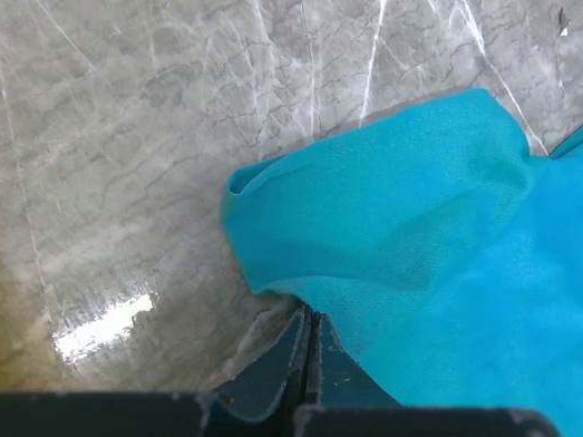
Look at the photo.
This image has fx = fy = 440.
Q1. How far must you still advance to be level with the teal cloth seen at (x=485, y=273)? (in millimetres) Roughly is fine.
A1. 60

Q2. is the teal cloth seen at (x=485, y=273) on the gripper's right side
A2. yes

